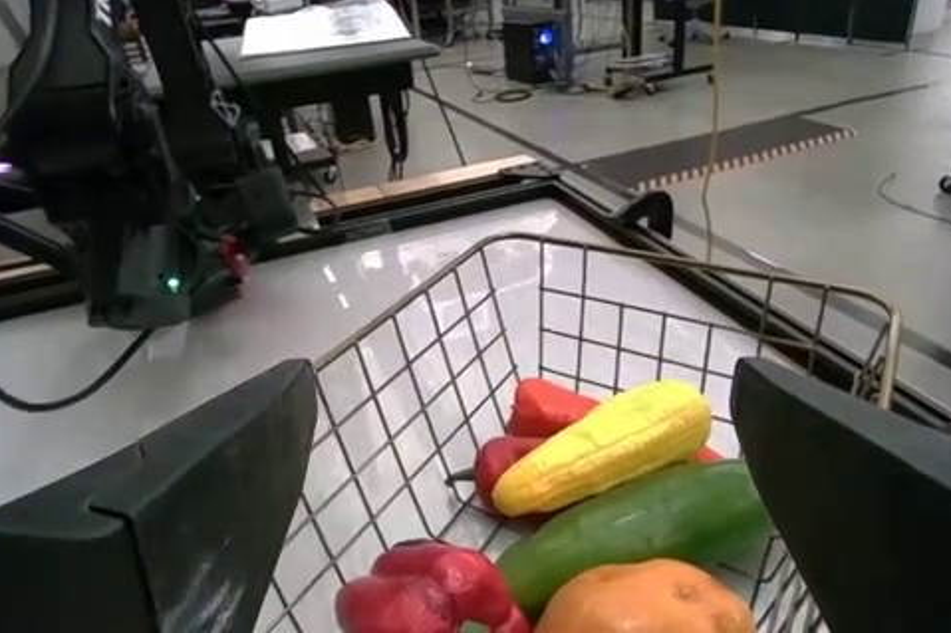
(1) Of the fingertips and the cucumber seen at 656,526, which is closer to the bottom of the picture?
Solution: The cucumber seen at 656,526.
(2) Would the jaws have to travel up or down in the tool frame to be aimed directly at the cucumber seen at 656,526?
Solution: Down.
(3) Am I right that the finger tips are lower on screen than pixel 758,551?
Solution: Nope.
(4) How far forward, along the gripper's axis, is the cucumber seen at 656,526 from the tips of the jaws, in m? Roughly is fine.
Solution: 0.14 meters.
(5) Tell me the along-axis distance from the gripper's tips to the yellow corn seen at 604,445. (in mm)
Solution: 168 millimeters.
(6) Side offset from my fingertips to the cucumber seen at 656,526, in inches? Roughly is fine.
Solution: Right by 3 inches.
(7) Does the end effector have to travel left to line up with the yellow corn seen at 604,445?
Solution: Nope.
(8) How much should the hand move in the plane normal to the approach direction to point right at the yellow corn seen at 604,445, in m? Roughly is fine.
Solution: Right by 0.06 meters / down by 0.13 meters.
